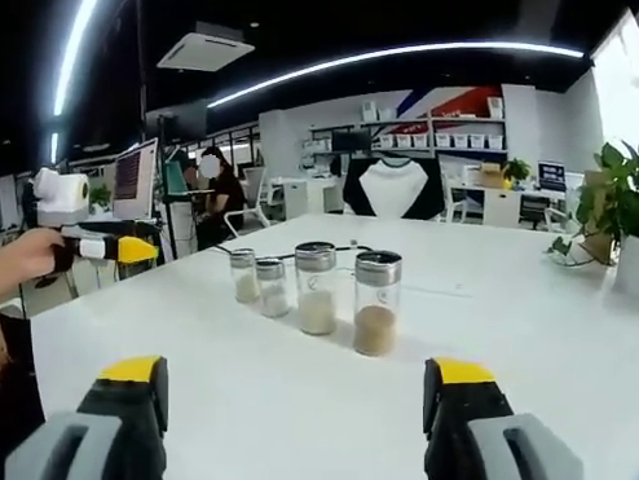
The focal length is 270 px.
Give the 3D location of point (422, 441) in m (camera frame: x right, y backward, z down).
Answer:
(0.097, -0.182, 0.180)

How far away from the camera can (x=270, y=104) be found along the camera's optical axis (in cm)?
538.9

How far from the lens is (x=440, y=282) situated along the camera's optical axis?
0.496m

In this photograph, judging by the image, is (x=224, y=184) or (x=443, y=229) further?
(x=224, y=184)

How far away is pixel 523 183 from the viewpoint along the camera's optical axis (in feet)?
7.582

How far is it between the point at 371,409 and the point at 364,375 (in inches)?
2.09

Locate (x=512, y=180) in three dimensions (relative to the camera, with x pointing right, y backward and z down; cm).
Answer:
(205.5, -229.1, -61.4)

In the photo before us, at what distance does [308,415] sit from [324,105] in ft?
19.600

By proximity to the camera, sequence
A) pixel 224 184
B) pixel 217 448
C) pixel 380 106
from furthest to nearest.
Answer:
pixel 380 106 → pixel 224 184 → pixel 217 448

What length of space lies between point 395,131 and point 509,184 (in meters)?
3.067

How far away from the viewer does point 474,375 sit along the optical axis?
85 millimetres

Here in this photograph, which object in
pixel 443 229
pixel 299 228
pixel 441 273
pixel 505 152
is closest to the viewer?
pixel 441 273

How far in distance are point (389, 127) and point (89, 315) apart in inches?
212.91

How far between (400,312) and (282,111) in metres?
5.892

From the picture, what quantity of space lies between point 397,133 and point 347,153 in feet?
5.262

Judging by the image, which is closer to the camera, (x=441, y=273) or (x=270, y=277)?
(x=270, y=277)

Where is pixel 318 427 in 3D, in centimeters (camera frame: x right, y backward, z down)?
(0.3, -21.2, 17.6)

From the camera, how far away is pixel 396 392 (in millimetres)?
250

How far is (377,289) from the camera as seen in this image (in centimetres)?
29.2

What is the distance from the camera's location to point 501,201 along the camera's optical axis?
2.182 meters

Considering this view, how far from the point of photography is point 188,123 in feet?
5.773

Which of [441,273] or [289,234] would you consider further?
[289,234]

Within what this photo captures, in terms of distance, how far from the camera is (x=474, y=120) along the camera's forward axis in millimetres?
3906
